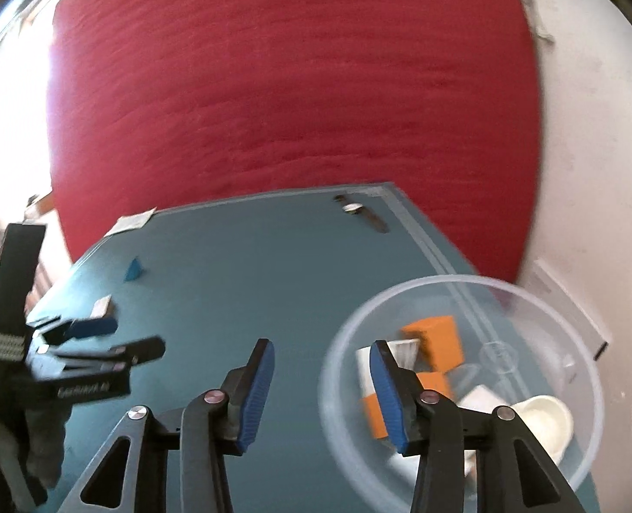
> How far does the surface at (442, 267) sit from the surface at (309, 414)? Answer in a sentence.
The 3D distance between the surface at (309, 414) and the surface at (442, 267) comes to 23.5 centimetres.
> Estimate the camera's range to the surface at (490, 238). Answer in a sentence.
The range from the camera to the surface at (490, 238) is 68.4 centimetres.
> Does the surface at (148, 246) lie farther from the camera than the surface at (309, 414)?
Yes.
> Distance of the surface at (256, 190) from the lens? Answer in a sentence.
Looking through the camera, the surface at (256, 190) is about 65.0 centimetres away.
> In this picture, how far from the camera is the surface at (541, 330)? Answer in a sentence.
From the lens, the surface at (541, 330) is about 17.4 centimetres away.
